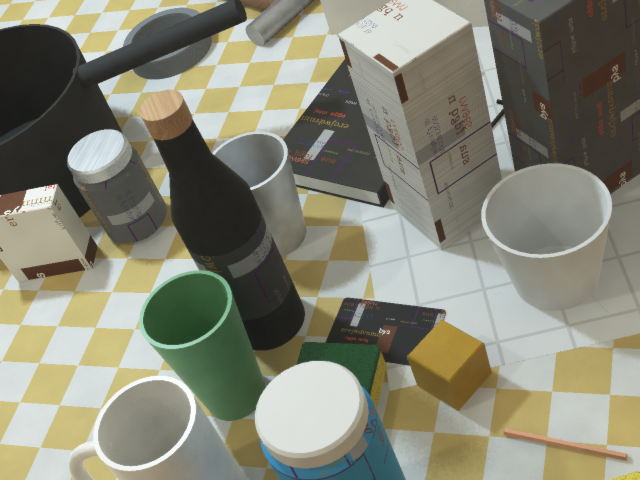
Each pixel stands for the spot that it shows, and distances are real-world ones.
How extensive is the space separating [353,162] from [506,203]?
179 millimetres

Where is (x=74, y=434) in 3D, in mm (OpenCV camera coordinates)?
(-192, 152, 777)

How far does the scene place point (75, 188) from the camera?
0.935 m

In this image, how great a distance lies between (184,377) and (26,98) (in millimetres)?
490

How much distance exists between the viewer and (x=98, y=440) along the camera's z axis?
620mm

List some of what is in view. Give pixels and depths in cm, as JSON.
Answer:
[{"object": "box", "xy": [43, 235], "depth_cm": 86.7}, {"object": "jar", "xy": [323, 427], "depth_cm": 54.0}]

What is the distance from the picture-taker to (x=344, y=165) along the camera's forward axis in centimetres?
87.2

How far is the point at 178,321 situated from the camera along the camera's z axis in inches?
28.57

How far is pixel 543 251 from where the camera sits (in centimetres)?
76.7

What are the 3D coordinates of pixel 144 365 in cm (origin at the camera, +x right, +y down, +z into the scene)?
(-14.3, 10.2, 80.5)

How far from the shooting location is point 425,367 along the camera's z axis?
684mm

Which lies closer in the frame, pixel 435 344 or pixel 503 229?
pixel 435 344

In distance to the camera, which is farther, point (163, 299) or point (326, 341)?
point (326, 341)

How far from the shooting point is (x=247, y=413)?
742 mm

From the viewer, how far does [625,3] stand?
67.8 centimetres

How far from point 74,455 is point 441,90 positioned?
0.352 metres

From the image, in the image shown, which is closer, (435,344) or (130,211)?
(435,344)

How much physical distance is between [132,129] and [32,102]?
0.126m
